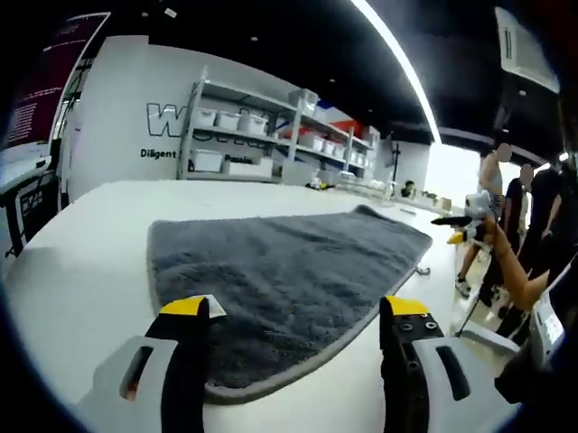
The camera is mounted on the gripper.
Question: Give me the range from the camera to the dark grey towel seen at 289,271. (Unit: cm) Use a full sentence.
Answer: Along the camera's viewing axis, the dark grey towel seen at 289,271 is 23.6 centimeters out.

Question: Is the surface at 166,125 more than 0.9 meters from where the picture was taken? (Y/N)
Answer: Y

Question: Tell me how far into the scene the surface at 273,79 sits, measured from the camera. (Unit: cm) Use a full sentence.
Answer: In this image, the depth of the surface at 273,79 is roughly 282.9 centimeters.

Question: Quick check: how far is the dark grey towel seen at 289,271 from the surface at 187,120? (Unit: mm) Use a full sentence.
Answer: The straight-line distance between the dark grey towel seen at 289,271 and the surface at 187,120 is 2727 millimeters.

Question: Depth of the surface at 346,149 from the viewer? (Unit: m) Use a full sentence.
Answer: Relative to the camera, the surface at 346,149 sits at a depth of 3.706 meters.

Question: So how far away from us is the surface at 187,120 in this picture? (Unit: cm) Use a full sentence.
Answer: The surface at 187,120 sits 210.1 centimeters from the camera.

